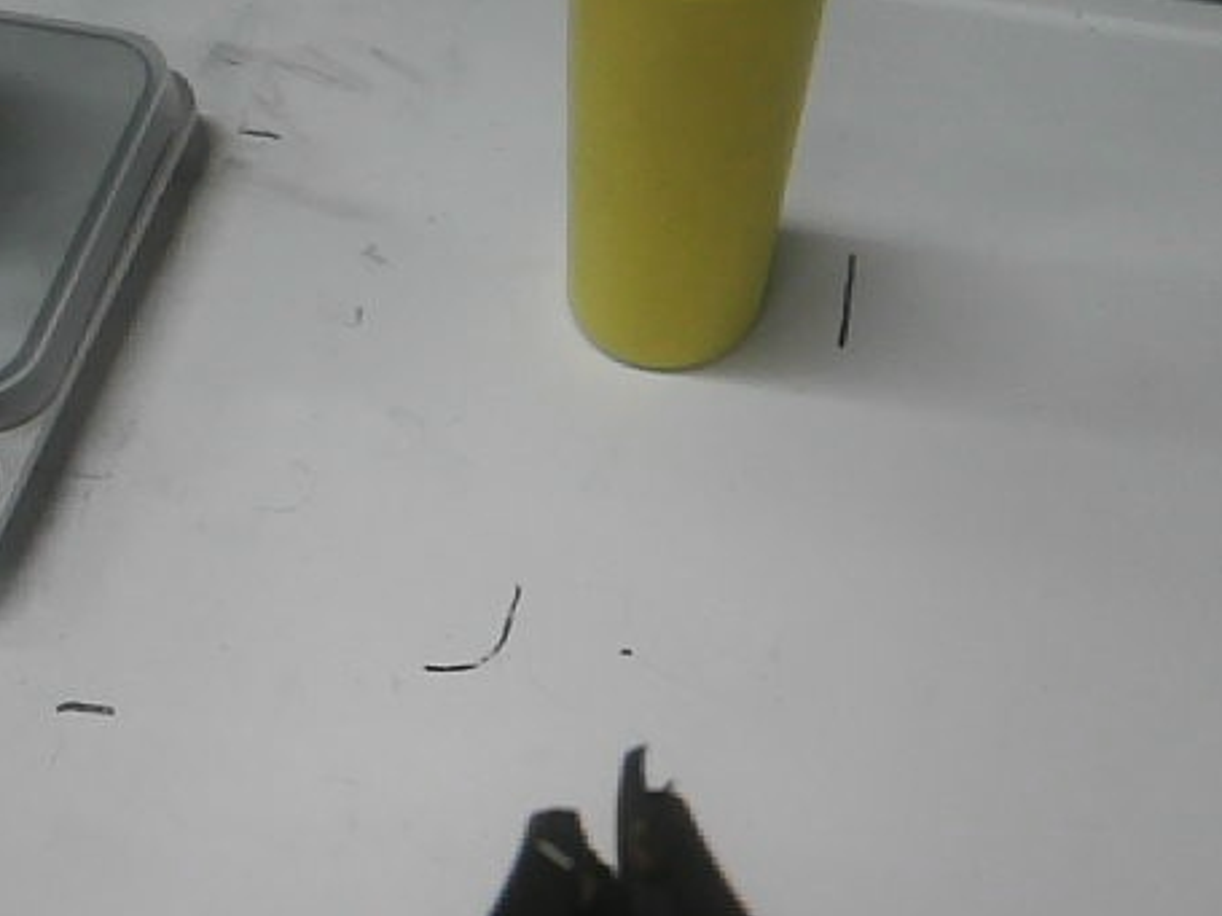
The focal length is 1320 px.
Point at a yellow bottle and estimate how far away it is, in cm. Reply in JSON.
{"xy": [694, 25], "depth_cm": 29.8}
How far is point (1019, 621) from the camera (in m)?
0.378
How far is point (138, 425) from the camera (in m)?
0.402
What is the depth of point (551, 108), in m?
0.469
